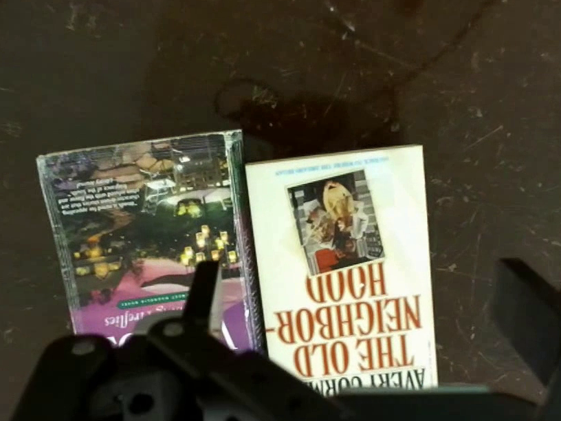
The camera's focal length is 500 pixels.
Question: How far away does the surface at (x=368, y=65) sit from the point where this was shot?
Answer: 0.314m

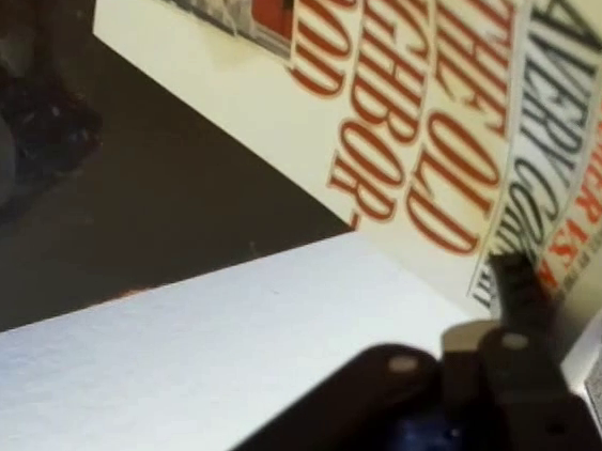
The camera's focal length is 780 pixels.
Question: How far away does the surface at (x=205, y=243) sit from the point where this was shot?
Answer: 0.284m

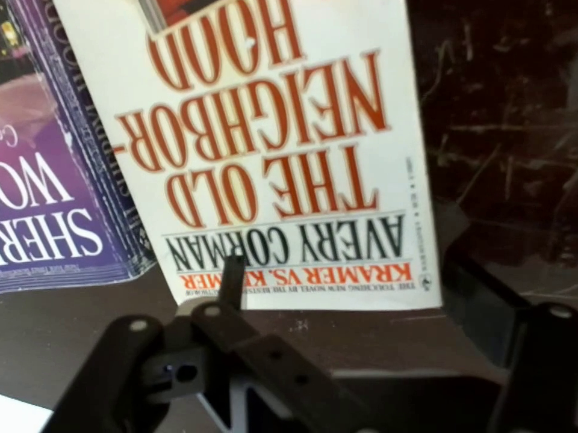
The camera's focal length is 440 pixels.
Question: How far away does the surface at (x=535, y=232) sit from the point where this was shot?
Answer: 0.149m

